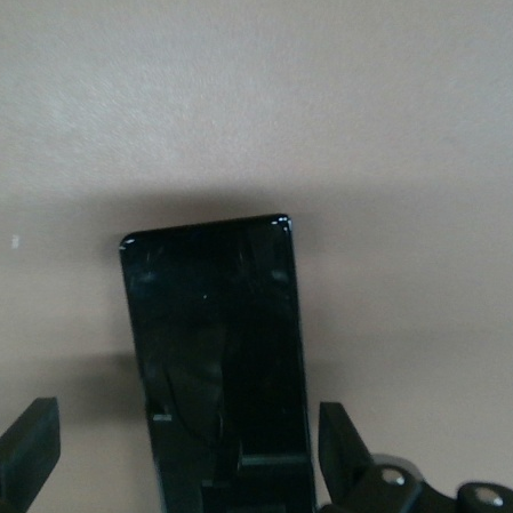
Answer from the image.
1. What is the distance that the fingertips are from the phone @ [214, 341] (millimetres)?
31 mm.
